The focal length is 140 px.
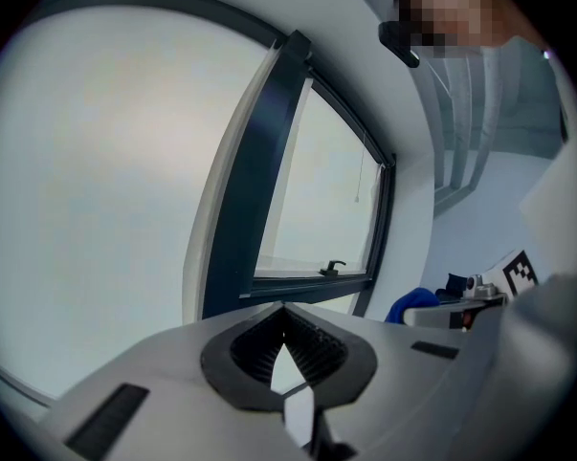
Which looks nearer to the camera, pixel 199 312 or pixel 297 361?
pixel 297 361

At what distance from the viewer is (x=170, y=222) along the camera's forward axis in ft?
0.84

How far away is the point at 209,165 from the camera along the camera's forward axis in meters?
0.28

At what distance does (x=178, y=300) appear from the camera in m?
0.27

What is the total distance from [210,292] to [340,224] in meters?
0.58

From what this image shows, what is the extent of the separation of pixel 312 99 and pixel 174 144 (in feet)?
1.73

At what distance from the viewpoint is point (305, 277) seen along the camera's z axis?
1.571ft

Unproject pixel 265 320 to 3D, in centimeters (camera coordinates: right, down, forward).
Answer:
(-1.4, 5.5, 7.9)

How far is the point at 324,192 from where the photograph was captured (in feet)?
1.82

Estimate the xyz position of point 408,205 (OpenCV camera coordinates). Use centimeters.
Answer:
(74.0, -15.5, 74.8)

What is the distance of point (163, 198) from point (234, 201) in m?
0.16

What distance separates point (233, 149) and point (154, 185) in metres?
0.18

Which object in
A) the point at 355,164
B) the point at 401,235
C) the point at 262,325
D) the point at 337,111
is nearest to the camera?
the point at 262,325

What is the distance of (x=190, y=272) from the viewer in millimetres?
273

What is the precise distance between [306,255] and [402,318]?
411mm

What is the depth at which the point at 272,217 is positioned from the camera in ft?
1.41

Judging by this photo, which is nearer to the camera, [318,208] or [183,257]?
[183,257]

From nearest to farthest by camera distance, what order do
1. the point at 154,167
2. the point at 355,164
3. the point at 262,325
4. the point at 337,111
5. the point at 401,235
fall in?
the point at 262,325 → the point at 154,167 → the point at 337,111 → the point at 355,164 → the point at 401,235

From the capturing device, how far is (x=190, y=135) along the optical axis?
24.8 centimetres

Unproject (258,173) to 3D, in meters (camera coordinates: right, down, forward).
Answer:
(-0.058, -0.113, 0.272)

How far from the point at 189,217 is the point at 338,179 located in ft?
1.88

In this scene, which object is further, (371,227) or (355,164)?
(371,227)

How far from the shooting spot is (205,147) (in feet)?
0.89
